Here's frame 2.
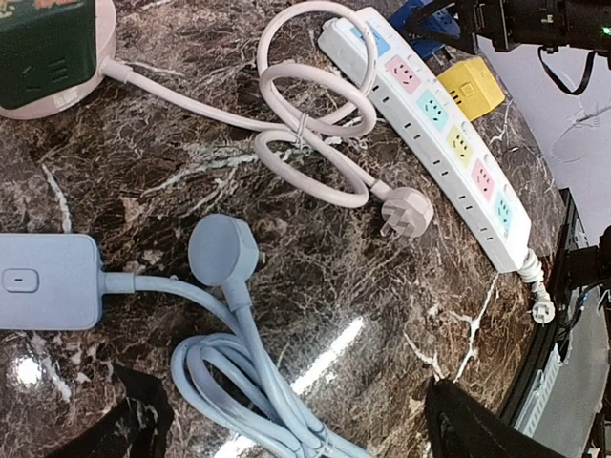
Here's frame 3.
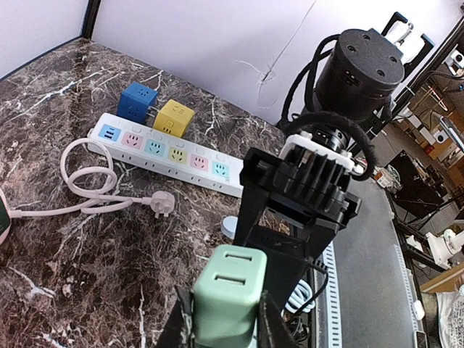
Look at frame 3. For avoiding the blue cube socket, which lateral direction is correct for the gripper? right
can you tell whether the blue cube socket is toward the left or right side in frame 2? right
